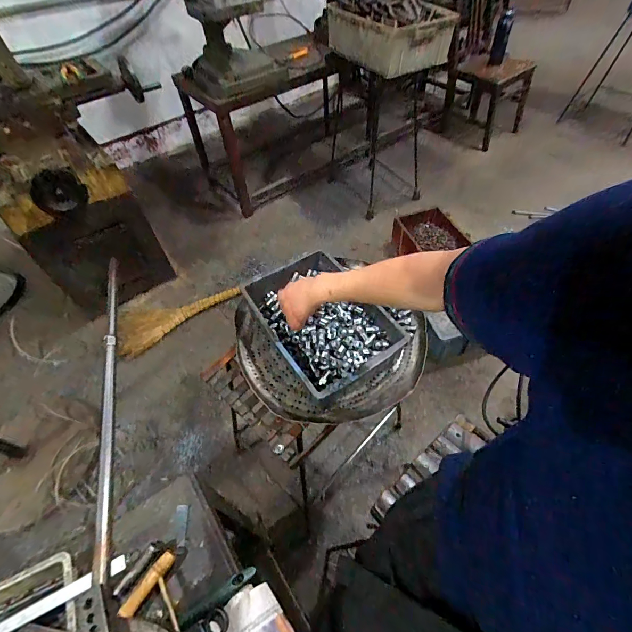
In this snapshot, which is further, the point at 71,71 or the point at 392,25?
the point at 392,25

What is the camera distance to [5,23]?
5.836ft

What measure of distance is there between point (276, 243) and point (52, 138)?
3.610 ft

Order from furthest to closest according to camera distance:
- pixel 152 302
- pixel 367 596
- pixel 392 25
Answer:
pixel 152 302 → pixel 392 25 → pixel 367 596

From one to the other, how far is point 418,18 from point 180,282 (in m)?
1.544

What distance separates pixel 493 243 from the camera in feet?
1.004

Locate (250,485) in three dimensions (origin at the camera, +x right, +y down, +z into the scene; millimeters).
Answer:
(-218, 563, 1181)

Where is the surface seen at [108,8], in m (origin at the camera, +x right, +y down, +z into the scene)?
(-1.088, -1.617, 1.867)

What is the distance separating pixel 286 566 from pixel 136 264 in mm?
1344

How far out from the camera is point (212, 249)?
76.76 inches

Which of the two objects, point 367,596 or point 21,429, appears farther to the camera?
point 21,429

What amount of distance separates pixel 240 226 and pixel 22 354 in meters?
1.210

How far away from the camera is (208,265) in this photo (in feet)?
6.194

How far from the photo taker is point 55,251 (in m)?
1.390

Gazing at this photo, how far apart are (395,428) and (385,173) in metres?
1.557

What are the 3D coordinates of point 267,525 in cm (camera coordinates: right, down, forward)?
(-15.4, 65.5, 111.1)

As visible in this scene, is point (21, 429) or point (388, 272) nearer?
point (388, 272)

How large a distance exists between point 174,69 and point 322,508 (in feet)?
8.353

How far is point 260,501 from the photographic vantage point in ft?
3.797

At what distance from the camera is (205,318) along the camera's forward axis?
5.393 ft

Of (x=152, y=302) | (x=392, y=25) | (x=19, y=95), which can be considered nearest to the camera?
(x=19, y=95)

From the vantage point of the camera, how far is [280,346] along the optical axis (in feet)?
2.065

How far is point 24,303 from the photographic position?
5.042 feet
